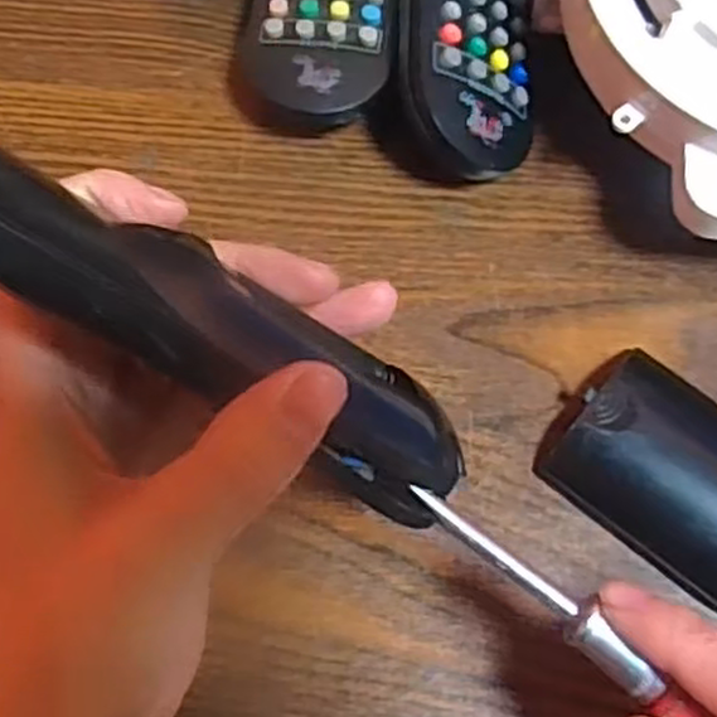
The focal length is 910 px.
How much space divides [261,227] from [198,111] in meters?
0.051

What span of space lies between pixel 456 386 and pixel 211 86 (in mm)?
136

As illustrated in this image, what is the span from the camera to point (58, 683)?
0.179 m

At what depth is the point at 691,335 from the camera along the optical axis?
0.925 feet

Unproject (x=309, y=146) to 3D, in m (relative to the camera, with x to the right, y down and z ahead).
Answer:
(-0.017, -0.071, 0.306)

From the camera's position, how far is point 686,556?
10.02 inches

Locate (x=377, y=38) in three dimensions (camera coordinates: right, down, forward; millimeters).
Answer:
(6, -102, 291)

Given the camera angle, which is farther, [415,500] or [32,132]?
[32,132]

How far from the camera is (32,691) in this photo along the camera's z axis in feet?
0.587

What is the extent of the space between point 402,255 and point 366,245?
0.012 meters

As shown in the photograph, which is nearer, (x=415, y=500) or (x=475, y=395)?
(x=415, y=500)

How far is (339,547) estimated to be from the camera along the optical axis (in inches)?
10.29

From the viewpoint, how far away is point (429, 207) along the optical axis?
0.977 feet

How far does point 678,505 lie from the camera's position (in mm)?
254

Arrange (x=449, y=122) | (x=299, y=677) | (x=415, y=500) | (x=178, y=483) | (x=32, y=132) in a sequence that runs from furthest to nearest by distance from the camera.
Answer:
(x=32, y=132) → (x=449, y=122) → (x=299, y=677) → (x=415, y=500) → (x=178, y=483)

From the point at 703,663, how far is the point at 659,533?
0.084 meters

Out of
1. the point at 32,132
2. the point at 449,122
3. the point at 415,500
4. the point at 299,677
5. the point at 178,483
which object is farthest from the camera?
the point at 32,132

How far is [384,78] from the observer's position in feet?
0.940

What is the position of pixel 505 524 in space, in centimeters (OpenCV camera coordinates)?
(4.2, 4.8, 26.5)

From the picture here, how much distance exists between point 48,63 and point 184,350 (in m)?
0.199

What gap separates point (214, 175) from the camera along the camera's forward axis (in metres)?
0.304

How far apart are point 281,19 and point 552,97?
9.3 centimetres

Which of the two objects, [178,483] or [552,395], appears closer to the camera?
[178,483]
